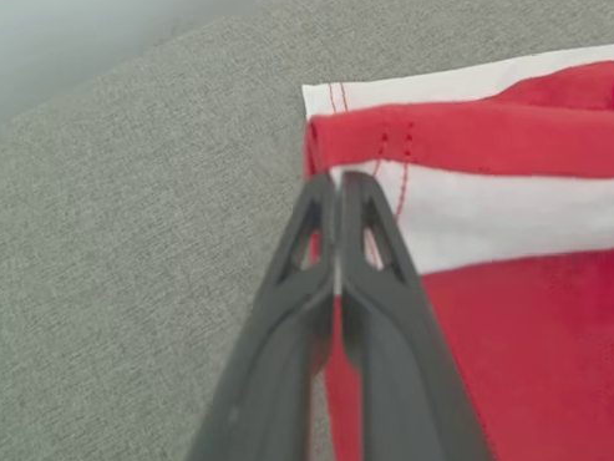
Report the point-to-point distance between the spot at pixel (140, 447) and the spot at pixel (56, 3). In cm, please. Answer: Around 28.2 centimetres
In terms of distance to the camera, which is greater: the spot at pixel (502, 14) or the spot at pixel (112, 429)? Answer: The spot at pixel (502, 14)
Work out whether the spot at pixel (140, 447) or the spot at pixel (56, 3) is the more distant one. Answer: The spot at pixel (56, 3)
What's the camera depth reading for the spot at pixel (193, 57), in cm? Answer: Around 27.5 centimetres
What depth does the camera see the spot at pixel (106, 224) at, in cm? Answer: Around 23.5 centimetres
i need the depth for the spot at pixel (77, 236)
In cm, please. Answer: Around 23.5 centimetres
